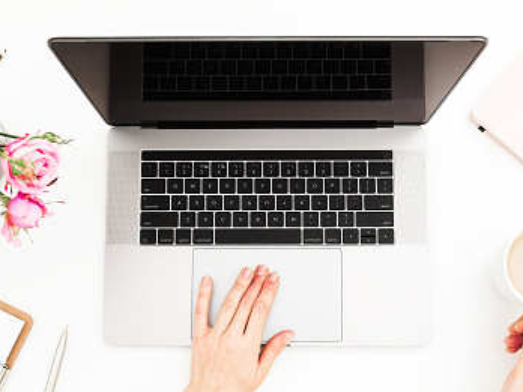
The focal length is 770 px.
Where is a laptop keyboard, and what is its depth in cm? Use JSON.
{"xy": [266, 199], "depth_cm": 82.8}
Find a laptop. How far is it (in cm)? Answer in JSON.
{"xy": [269, 179], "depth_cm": 83.0}
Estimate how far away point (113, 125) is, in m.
0.837
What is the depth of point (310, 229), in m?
0.828
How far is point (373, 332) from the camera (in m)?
0.823
